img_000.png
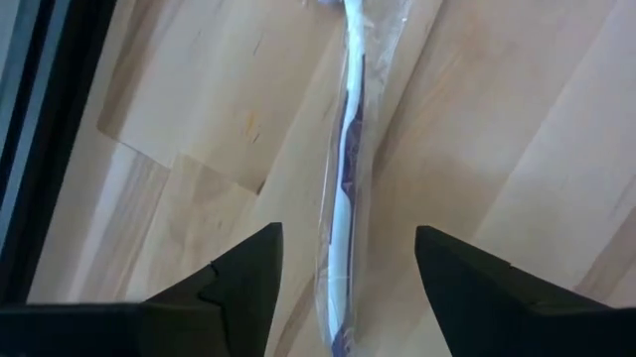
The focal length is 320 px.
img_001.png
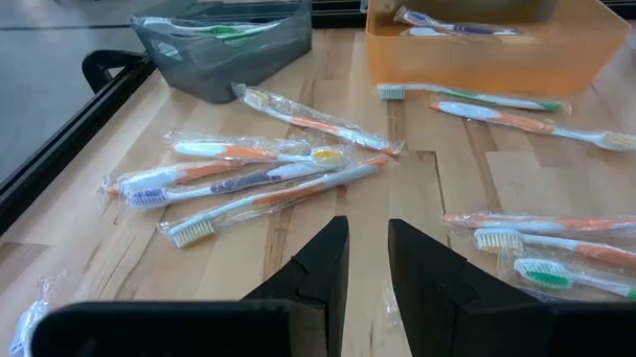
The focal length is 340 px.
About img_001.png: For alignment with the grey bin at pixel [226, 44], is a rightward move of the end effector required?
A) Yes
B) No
B) No
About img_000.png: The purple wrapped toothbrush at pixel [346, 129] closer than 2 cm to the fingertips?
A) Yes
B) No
B) No
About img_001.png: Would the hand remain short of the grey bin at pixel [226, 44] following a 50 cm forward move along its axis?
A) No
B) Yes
A) No
